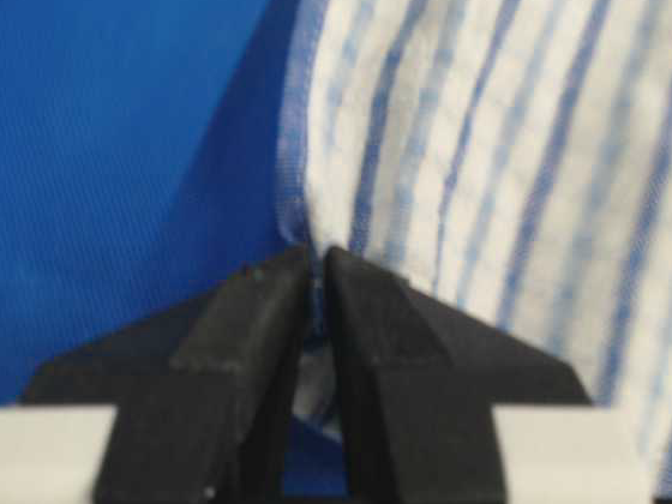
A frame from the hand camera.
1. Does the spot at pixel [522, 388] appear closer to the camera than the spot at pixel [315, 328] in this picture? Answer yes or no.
yes
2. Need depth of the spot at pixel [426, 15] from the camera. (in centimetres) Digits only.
18.7
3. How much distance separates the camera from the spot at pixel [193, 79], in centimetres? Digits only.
18.7
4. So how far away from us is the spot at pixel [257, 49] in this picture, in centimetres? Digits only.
19.1
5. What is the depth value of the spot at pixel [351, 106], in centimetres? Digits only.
17.8
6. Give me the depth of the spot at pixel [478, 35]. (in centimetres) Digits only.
18.9
